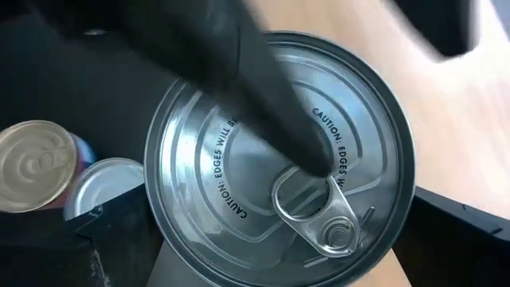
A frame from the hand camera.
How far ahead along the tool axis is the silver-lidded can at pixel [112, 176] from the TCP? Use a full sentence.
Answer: The along-axis distance from the fingertips to the silver-lidded can at pixel [112, 176] works out to 12.8 centimetres.
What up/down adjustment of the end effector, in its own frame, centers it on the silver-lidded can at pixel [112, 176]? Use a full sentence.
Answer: For the arm to point straight at the silver-lidded can at pixel [112, 176], its up/down shift in the gripper's own frame is 6.3 centimetres down.
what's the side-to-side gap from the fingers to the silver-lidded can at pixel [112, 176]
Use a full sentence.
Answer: In the left-right direction, the silver-lidded can at pixel [112, 176] is displaced from the claw by 15.0 centimetres left.
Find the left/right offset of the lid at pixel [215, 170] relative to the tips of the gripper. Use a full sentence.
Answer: The TCP must translate sideways to align with the lid at pixel [215, 170], by 2.4 centimetres left.
